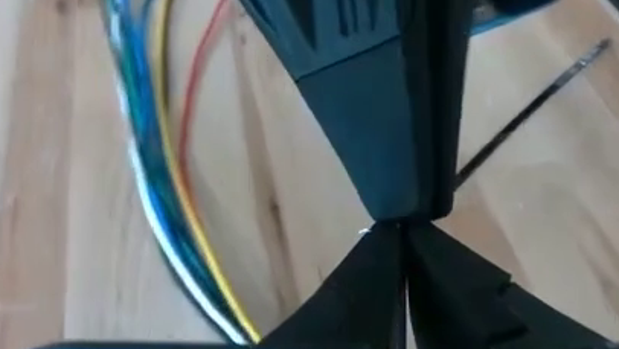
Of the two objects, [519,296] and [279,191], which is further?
[279,191]

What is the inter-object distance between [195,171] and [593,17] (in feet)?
0.829

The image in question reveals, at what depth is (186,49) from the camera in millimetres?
274

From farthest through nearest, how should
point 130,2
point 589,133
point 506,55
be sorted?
1. point 130,2
2. point 506,55
3. point 589,133

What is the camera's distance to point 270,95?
10.04 inches

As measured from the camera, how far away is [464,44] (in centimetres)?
11.3

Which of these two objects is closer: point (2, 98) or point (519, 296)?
point (519, 296)

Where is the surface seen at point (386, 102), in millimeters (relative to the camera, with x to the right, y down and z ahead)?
(16, -15, 101)

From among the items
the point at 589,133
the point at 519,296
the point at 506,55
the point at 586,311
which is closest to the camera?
the point at 519,296

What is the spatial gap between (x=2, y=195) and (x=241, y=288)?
0.115 meters

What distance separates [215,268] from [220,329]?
0.024 m

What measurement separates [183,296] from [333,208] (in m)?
0.070

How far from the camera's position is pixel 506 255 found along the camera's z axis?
20.4cm

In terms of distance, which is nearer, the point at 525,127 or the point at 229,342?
the point at 229,342

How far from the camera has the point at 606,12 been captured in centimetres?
28.8

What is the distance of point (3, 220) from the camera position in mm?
218

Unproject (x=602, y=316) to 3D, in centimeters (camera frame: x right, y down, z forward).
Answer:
(11.7, 5.7, 18.9)

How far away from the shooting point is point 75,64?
269 millimetres

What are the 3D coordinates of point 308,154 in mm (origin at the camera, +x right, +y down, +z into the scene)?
(0, -10, 234)

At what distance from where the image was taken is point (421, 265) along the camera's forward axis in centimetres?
8.3

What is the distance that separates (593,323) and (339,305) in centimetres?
16.8

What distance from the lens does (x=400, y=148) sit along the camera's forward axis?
0.331 ft

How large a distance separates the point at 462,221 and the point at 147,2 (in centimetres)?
22.1
